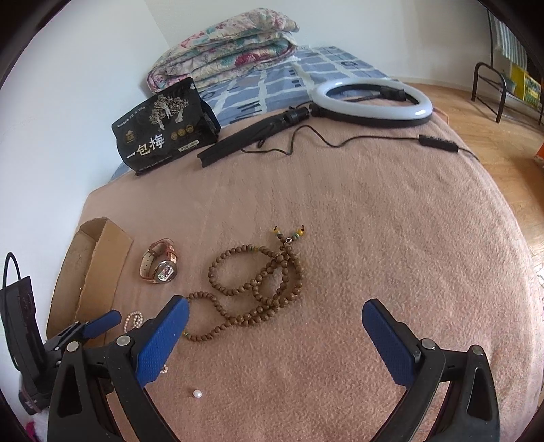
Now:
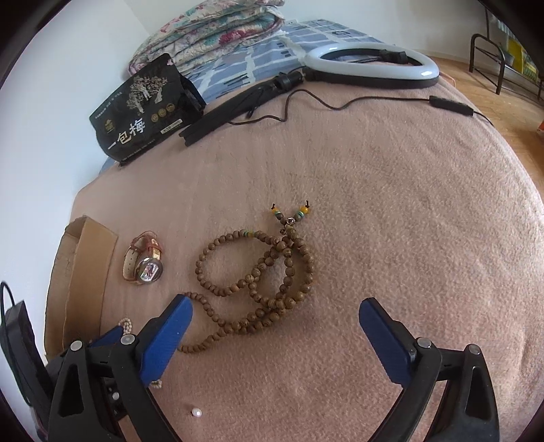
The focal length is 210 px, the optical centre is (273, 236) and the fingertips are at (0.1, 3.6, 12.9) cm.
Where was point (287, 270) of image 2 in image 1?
[283, 277]
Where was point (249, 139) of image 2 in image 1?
[259, 168]
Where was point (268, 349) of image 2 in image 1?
[264, 338]
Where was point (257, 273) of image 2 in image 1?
[260, 279]
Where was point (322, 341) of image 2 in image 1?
[307, 334]
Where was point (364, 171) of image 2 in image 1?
[351, 203]
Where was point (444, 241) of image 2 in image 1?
[411, 262]
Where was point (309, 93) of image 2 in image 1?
[313, 130]
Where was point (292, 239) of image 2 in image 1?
[289, 254]
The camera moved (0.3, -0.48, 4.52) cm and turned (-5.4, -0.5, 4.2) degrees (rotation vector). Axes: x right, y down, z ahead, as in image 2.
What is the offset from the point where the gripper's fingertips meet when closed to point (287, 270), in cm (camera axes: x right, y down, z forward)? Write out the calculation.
In image 1: (283, 277)
Lens distortion: small
Corrected for the turn = (283, 277) rotated by (5.4, 0.5, -4.2) degrees = (287, 256)
Disparity in y = 256 − 270 = -14 px
Pixels from centre = 256 − 236 = 20 px
Depth = (focal length × move down − pixels from centre × move ahead) / disparity = (210 × (-0.48) − 20 × 4.52) / (-14) = (-100.8 − 90.4) / (-14) = -191.2 / (-14) = 13.7 cm
Right of the camera = (x − centre x) × depth / focal length = (287 − 273) × 13.7 / 210 = 0.9 cm
Down from the camera = (y − centre y) × depth / focal length = (270 − 236) × 13.7 / 210 = 2.2 cm
Offset = (right, down, depth) − fingertips = (0.9, 2.2, 13.7) − (0.1, 3.6, 12.9) = (0.8, -1.4, 0.8) cm
Is that point where the fingertips would close? maybe
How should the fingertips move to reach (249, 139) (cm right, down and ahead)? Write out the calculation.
In image 1: (259, 168)
Lens distortion: small
Corrected for the turn = (259, 168) rotated by (5.4, 0.5, -4.2) degrees = (255, 147)
Disparity in y = 147 − 139 = 8 px, too small to triangulate
Estimated depth ≈ 23.9 cm
Right of the camera ≈ -3.0 cm
Down from the camera ≈ -12.0 cm
Offset = (right, down, depth) − fingertips = (-3.0, -12.0, 23.9) − (0.1, 3.6, 12.9) = (-3.1, -15.6, 11.0) cm
Is that point where the fingertips would close? no
